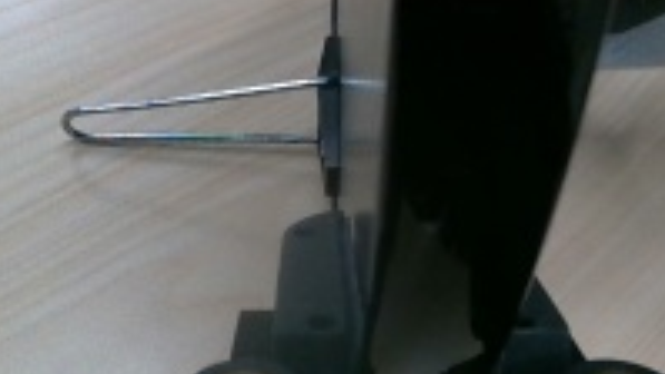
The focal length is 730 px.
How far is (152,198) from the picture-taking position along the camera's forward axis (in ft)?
0.637

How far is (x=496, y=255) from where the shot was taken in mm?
61

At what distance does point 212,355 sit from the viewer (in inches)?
6.83

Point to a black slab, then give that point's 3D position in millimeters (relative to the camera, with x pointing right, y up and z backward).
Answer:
(486, 61), at (10, 8, -50)

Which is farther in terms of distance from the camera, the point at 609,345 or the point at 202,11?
the point at 202,11

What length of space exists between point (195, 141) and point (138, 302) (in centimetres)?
5.2

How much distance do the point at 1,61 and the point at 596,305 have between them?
184 millimetres

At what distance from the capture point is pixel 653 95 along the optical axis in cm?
25.9

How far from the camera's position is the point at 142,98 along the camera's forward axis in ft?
0.696

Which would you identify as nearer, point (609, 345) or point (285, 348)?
point (285, 348)

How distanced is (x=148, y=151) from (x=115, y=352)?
5.9 cm

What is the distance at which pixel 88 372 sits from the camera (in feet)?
0.542

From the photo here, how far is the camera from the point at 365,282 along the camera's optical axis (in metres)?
0.069

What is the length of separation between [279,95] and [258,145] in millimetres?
21

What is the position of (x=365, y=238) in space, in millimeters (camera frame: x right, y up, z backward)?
(3, -5, -69)

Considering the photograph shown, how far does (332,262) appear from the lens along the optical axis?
0.094 m

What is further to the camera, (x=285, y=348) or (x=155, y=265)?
(x=155, y=265)

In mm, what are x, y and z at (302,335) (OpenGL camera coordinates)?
(-3, -16, -77)
